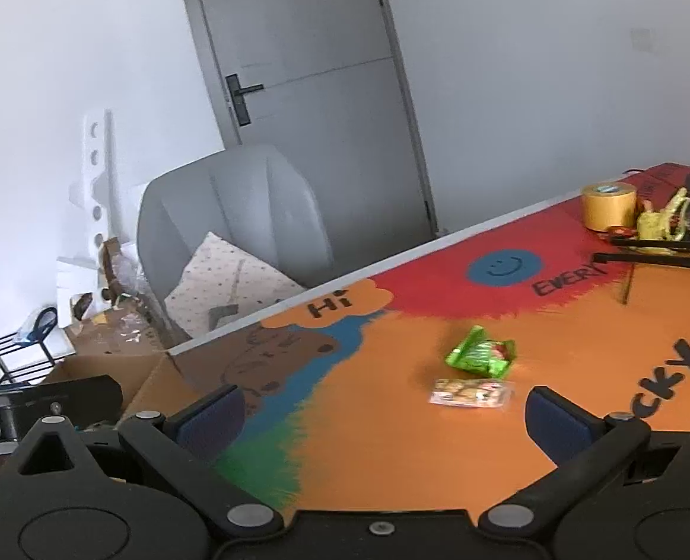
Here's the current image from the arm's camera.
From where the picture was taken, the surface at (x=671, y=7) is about 57.4 centimetres away.
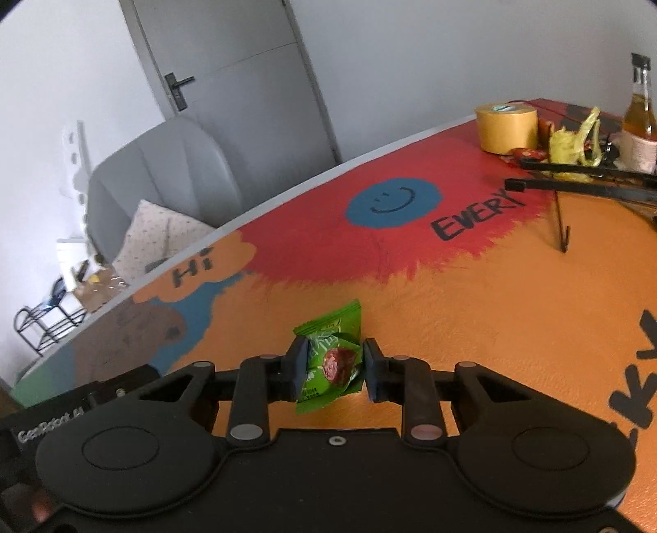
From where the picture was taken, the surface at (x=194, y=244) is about 36.2 centimetres away.
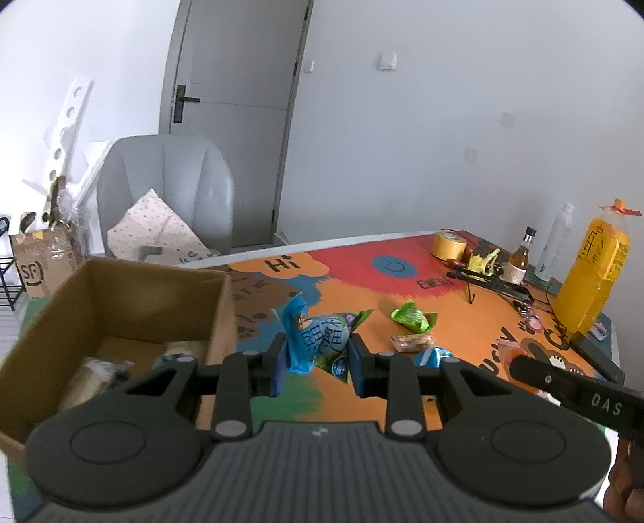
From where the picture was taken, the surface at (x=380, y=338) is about 38.5 centimetres away.
